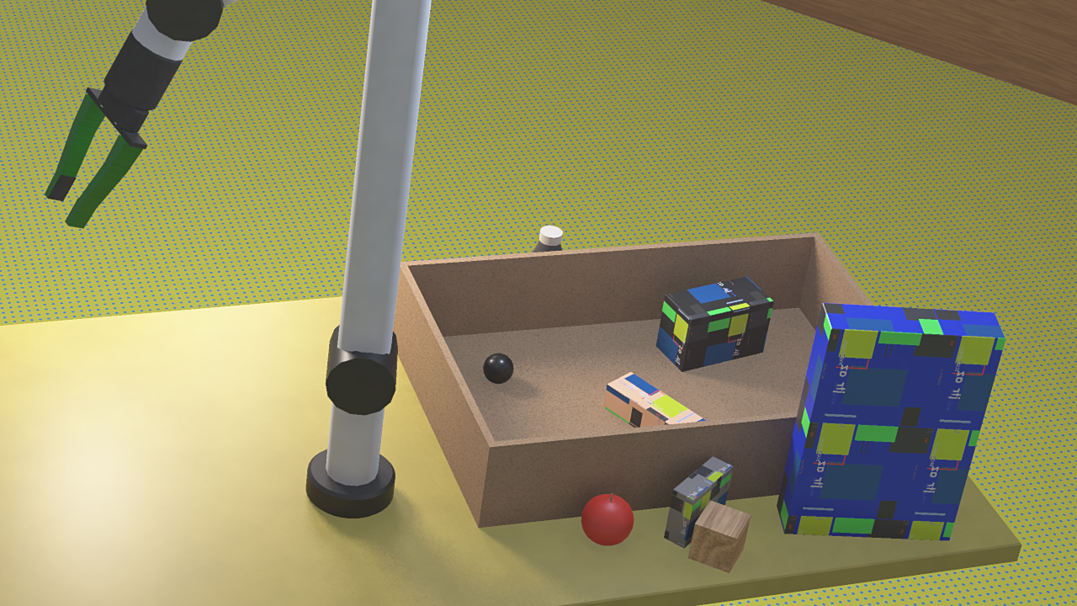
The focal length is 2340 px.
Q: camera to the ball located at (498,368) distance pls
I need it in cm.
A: roughly 300 cm
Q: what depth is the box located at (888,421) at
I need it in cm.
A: roughly 276 cm
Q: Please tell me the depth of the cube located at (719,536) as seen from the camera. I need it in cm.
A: roughly 274 cm
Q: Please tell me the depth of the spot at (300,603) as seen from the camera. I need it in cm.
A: roughly 263 cm
